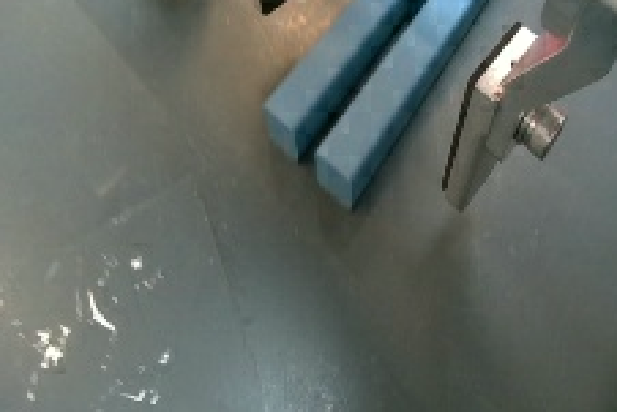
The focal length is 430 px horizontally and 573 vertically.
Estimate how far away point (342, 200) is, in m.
0.149
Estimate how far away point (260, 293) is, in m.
0.137
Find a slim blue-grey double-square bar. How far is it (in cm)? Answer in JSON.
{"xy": [345, 85], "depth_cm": 16.4}
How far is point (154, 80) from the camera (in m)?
0.176
